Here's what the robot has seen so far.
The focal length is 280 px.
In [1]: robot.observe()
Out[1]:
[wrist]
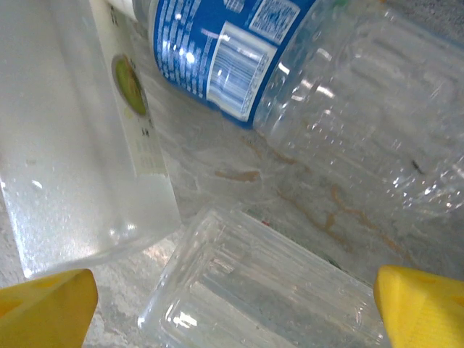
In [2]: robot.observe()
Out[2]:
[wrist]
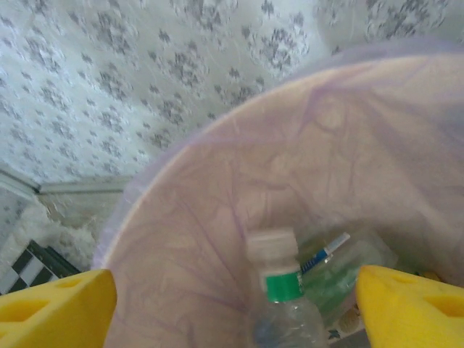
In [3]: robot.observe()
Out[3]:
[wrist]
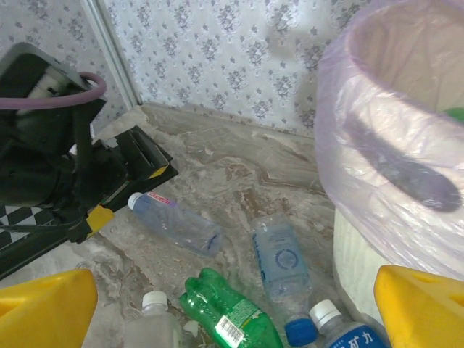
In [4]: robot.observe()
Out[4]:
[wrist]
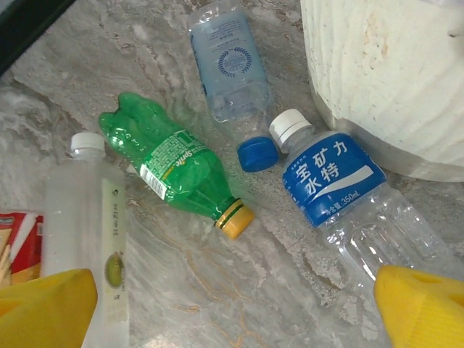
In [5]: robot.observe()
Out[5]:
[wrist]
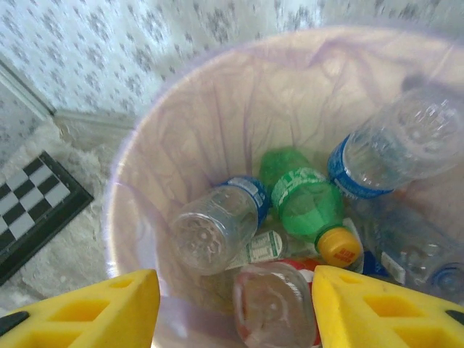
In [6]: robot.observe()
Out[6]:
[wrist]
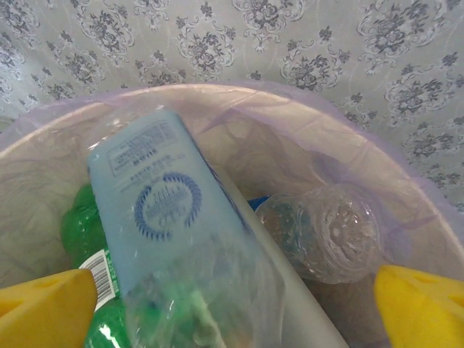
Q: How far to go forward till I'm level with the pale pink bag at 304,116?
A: 9.9 cm
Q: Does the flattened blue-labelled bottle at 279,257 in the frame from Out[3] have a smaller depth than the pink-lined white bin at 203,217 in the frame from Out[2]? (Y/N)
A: N
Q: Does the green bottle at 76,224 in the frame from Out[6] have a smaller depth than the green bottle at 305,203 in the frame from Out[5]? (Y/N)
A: Y
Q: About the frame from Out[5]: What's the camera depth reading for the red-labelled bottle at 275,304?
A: 18.1 cm
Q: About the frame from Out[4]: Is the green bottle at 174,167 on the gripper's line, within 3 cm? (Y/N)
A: N
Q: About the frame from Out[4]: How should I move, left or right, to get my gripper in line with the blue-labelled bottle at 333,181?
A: right
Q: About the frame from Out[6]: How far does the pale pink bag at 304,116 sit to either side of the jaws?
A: right 4.2 cm
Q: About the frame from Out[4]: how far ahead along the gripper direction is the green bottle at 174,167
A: 13.5 cm
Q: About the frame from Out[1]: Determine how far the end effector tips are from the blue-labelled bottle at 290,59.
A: 7.3 cm
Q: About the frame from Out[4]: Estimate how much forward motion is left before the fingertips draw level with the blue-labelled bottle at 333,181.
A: 9.6 cm
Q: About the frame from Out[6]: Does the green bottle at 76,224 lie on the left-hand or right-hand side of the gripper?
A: left
